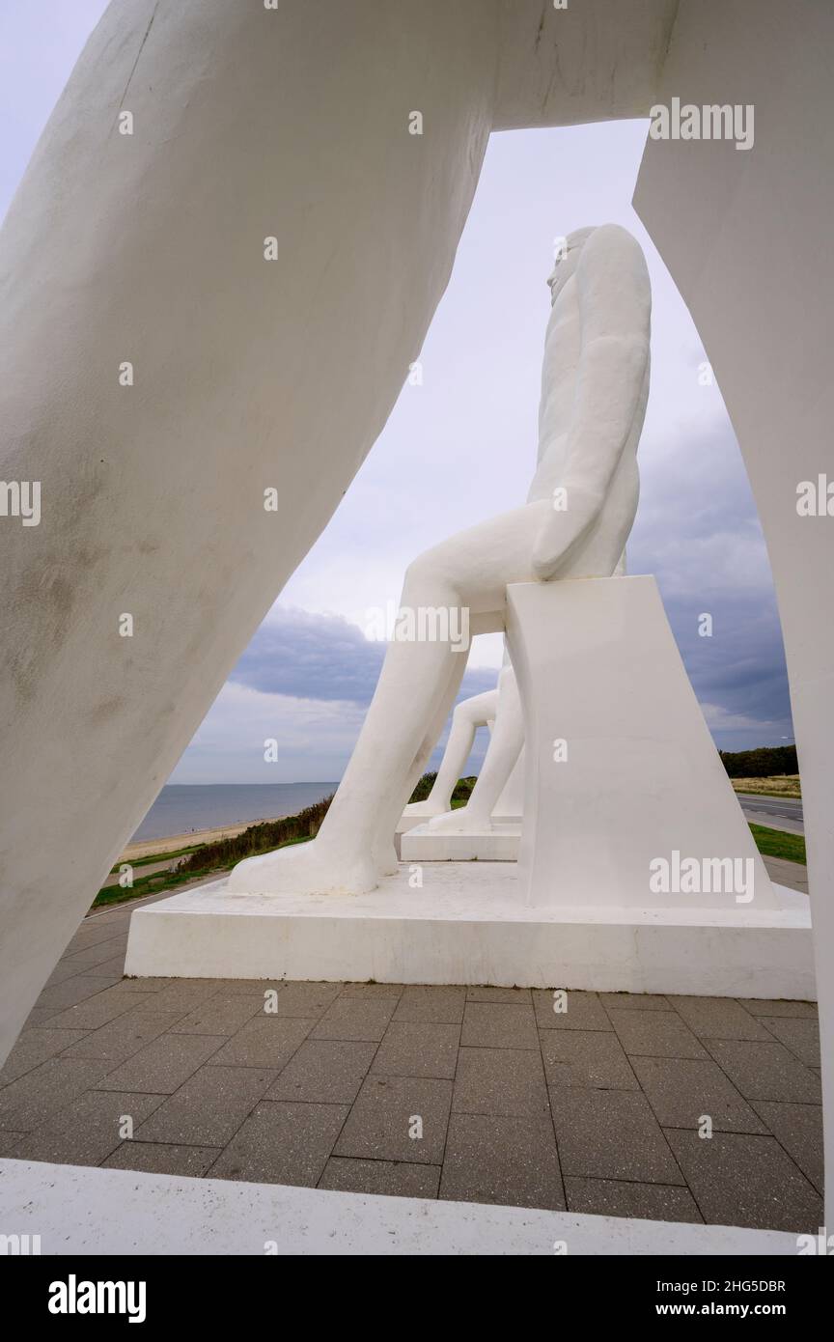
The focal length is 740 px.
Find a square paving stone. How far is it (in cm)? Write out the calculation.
Location: (747, 1183)
Edges: (669, 1142), (820, 1218)
Size in the image = √((820 - 669)² + (1218 - 1142)²) = 169 px
Physical size ≈ 97.9 cm
Depth = focal length × physical size / size in the image = 740 × 97.9 / 169 = 428.7 cm
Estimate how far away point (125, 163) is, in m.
2.58
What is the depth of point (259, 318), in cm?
270.1
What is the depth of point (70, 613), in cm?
257.6
